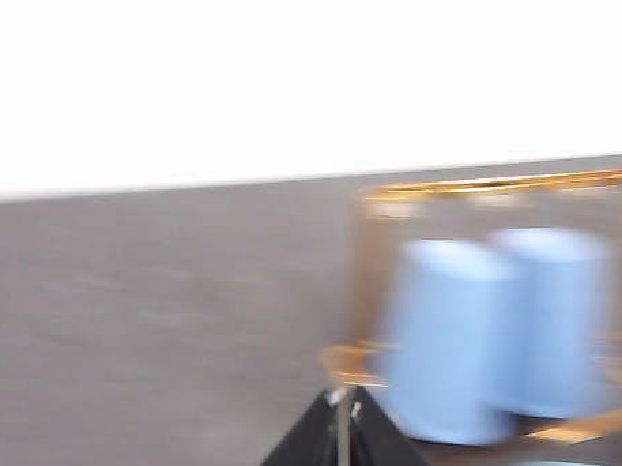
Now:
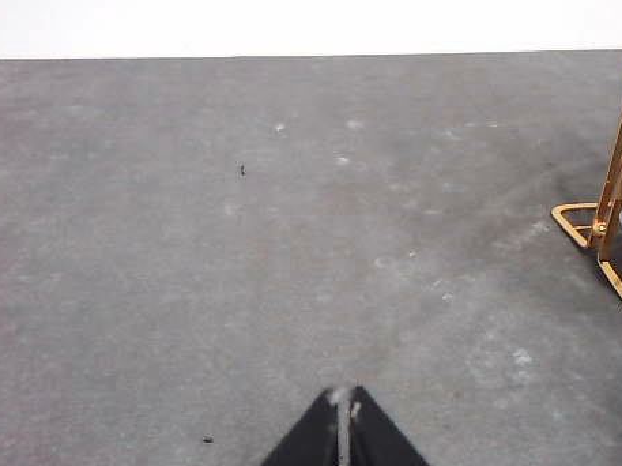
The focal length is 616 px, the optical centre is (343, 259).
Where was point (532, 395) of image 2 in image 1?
out of view
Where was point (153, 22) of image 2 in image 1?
out of view
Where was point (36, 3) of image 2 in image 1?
out of view
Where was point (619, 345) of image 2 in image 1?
out of view
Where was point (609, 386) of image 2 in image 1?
out of view
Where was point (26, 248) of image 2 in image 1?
out of view
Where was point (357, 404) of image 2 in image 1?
on the gripper
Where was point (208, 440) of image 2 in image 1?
out of view
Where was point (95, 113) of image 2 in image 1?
out of view
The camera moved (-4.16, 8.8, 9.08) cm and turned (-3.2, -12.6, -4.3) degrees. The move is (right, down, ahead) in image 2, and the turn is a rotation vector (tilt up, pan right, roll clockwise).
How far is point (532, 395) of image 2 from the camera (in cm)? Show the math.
In image 1: out of view, so can't triangulate
Estimated depth: about 28.0 cm
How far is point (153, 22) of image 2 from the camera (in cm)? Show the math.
In image 1: out of view, so can't triangulate
Estimated depth: about 65.8 cm
